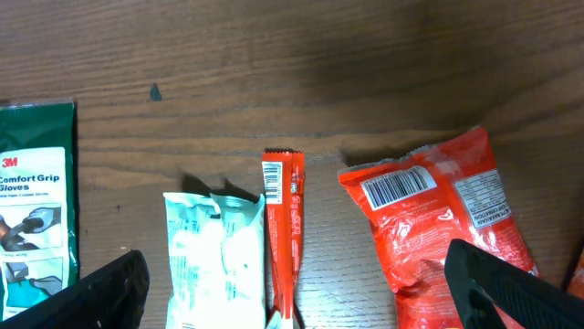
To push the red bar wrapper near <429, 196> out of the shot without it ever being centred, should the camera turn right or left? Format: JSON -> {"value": "left"}
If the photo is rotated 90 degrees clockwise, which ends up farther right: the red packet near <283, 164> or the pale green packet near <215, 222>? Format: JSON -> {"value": "the red packet"}
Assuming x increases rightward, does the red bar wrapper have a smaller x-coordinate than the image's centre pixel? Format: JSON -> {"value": "no"}
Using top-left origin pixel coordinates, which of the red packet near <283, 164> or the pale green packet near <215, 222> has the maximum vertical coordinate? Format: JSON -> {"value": "the pale green packet"}
